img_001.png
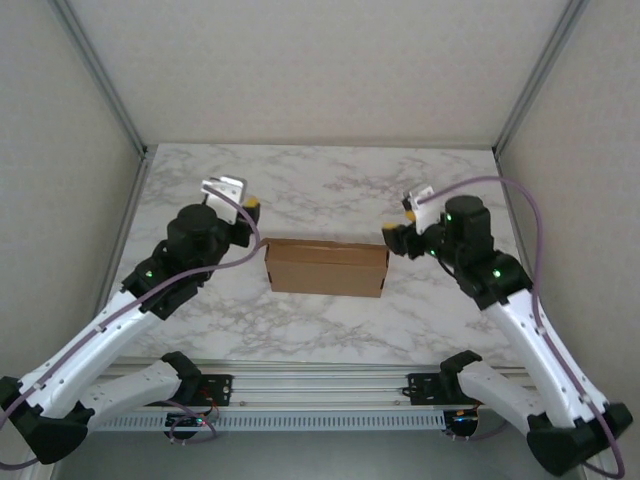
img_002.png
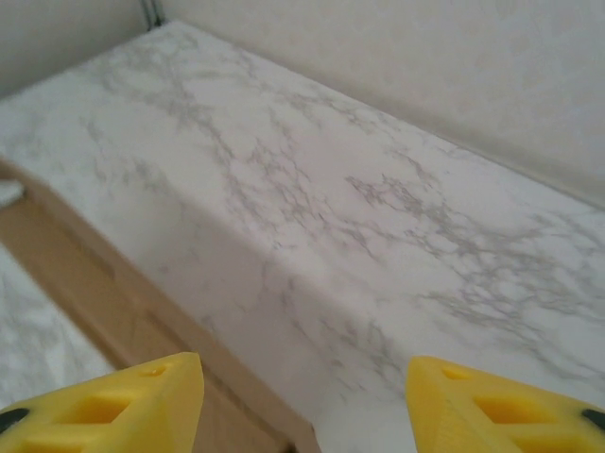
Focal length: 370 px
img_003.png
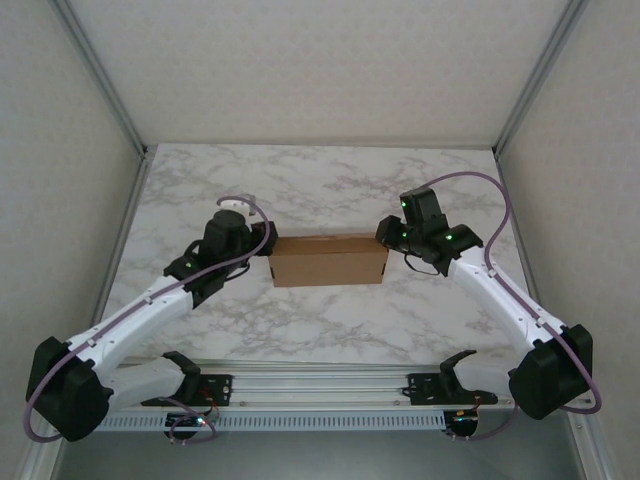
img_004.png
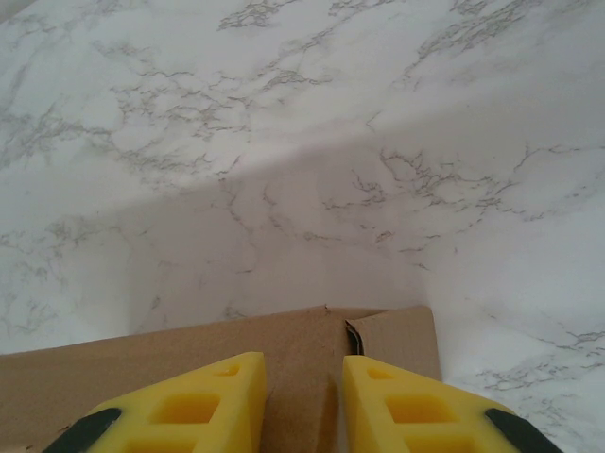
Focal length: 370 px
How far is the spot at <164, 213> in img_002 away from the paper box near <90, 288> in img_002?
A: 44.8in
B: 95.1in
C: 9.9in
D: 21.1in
C: 9.9in
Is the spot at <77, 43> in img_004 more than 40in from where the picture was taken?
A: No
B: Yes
A: No
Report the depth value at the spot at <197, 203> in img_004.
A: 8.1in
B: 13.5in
B: 13.5in
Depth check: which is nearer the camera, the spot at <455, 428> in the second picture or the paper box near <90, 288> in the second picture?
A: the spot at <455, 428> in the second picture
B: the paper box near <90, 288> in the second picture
A: the spot at <455, 428> in the second picture
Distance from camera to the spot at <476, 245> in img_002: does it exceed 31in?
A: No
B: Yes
A: No
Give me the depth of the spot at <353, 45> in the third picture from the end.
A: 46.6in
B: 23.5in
B: 23.5in
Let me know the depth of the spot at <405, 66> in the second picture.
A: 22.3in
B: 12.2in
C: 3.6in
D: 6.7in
A: 22.3in
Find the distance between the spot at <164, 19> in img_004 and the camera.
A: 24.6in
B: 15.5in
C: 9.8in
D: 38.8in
B: 15.5in
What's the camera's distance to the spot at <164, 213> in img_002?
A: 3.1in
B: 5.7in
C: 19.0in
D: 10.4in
C: 19.0in
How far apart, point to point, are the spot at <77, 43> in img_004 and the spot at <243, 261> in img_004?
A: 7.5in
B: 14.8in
B: 14.8in
